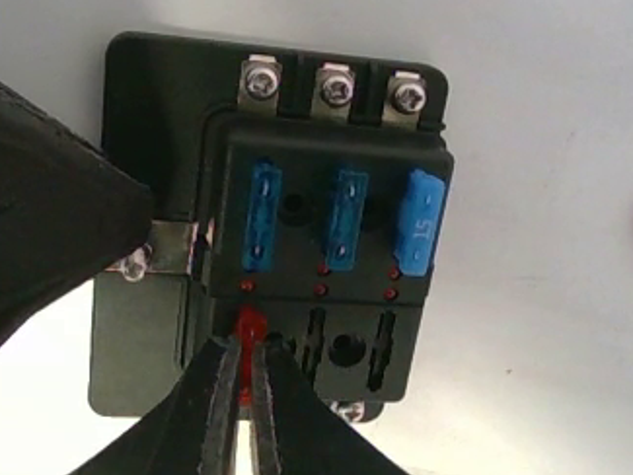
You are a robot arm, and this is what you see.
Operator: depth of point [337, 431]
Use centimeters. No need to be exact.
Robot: Roughly 9cm
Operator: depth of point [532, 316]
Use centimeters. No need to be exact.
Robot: Roughly 19cm
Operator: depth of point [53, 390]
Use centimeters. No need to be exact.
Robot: Roughly 17cm
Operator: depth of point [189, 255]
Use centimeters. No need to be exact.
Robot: Roughly 16cm
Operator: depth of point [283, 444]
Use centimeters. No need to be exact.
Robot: Roughly 9cm
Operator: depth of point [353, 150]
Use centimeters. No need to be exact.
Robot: Roughly 15cm
